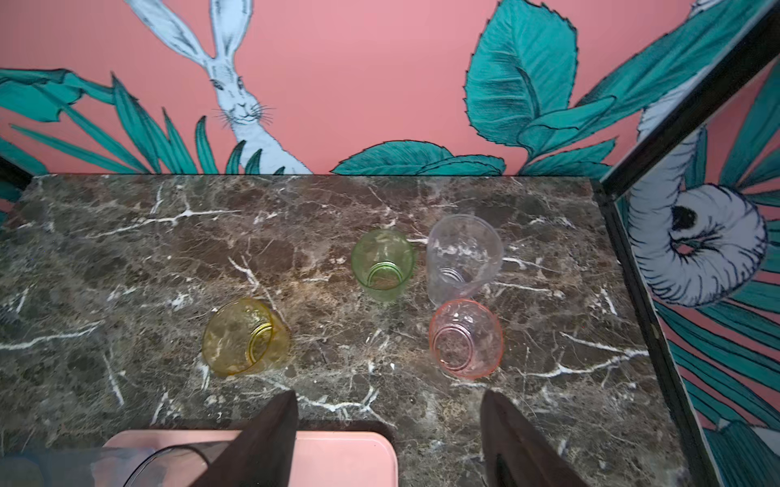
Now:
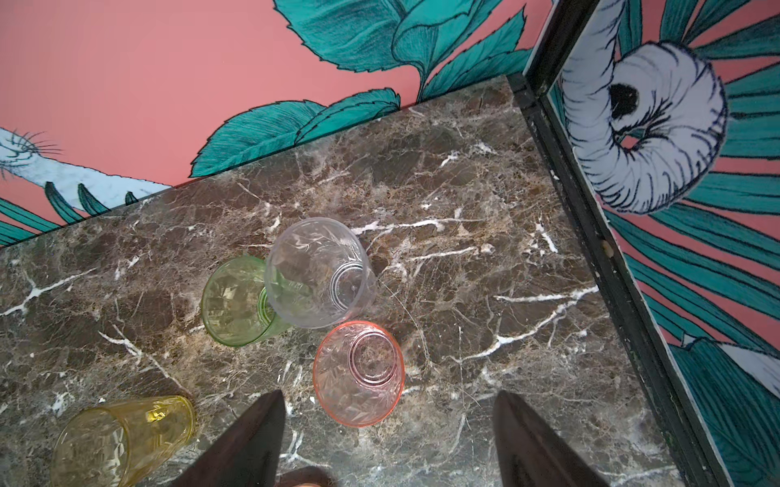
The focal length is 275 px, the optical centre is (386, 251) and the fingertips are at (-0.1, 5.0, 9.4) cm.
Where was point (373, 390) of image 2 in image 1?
[447, 374]
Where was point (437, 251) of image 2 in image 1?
[517, 284]
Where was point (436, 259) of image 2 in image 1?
[516, 289]
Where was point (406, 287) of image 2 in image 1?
[488, 303]
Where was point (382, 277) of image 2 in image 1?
[469, 289]
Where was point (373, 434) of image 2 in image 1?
[440, 411]
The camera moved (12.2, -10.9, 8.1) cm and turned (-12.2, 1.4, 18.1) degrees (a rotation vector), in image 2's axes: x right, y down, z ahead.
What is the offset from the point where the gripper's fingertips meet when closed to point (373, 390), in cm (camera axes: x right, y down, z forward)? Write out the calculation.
Same point in image 1: (447, 374)
Lens distortion: small
Without the rotation = (447, 374) rotated by (12.2, -1.4, -18.1) degrees = (461, 288)
Shift in y = 288 - 390 = -102 px
Pixels from centre = 288 - 251 = 37 px
Depth = (focal length * move down - pixels from centre * move ahead) / shift = (275 * (-10.9) - 37 * 8.1) / (-102) = (-2997.5 - 299.7) / (-102) = -3297.2 / (-102) = 32.3 cm
Right of the camera: about -1.5 cm
Down from the camera: about 15.2 cm
From the fingertips = (right, down, depth) - fingertips = (-1.5, 15.2, 32.3) - (-0.1, 5.0, 9.4) = (-1.4, 10.2, 22.9) cm
Between the fingers? no
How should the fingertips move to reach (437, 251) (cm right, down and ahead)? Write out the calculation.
Same point in image 1: (517, 284)
Lens distortion: small
Without the rotation = (517, 284) rotated by (12.2, -1.4, -18.1) degrees = (505, 185)
Shift in x = 505 - 437 = 68 px
Pixels from centre = 505 - 386 = 119 px
Depth = (focal length * move right - pixels from centre * move ahead) / shift = (275 * 12.2 - 119 * 8.1) / 68 = (3355 - 963.9) / 68 = 2391.1 / 68 = 35.2 cm
Right of the camera = (x - centre x) * depth / focal length = (437 - 386) * 35.2 / 275 = 6.5 cm
Down from the camera = (y - centre y) * depth / focal length = (251 - 251) * 35.2 / 275 = 0.0 cm
From the fingertips = (right, down, depth) - fingertips = (6.5, 0.0, 35.2) - (-0.1, 5.0, 9.4) = (6.6, -5.0, 25.8) cm
Between the fingers? no
